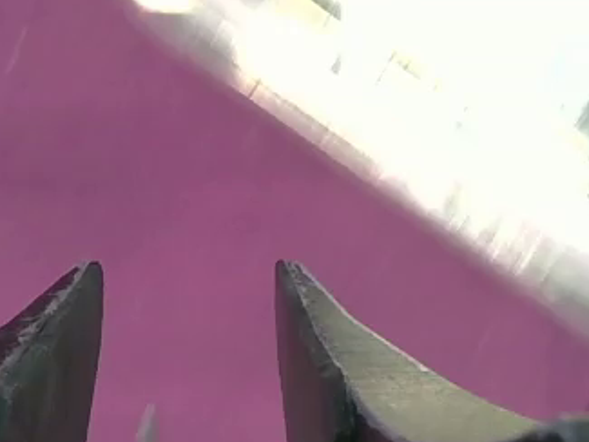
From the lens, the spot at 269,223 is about 23 centimetres away.
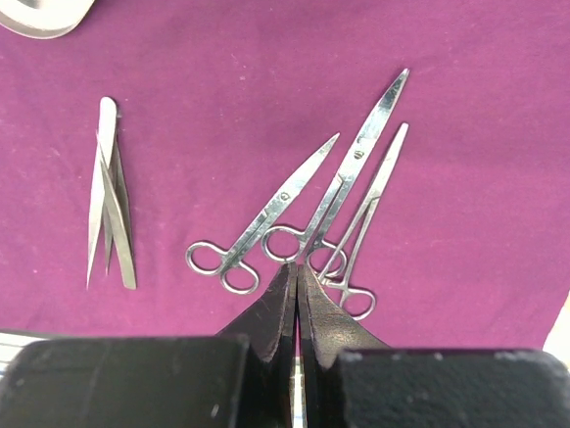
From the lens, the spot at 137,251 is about 27 centimetres away.
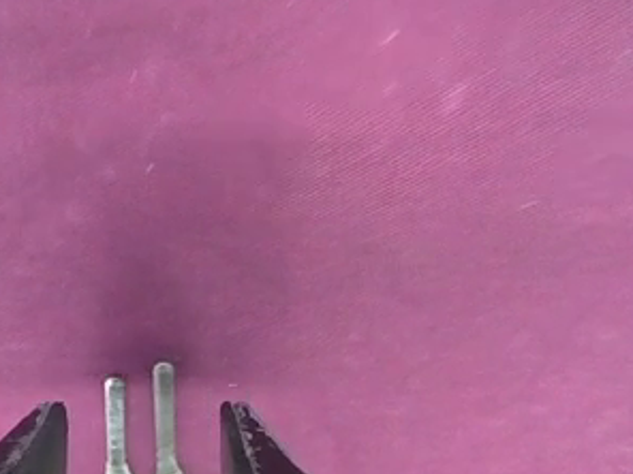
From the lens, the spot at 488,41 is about 15 centimetres away.
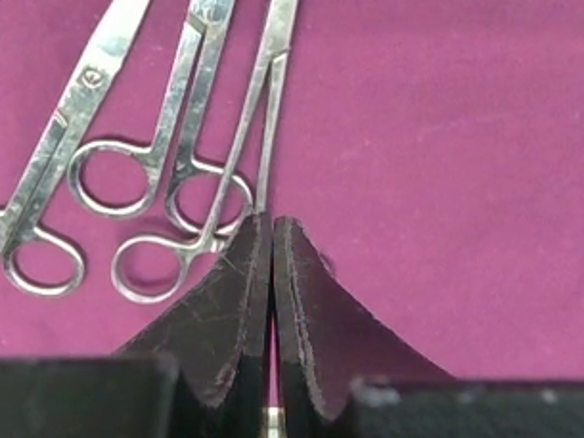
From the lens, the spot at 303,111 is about 21 centimetres away.
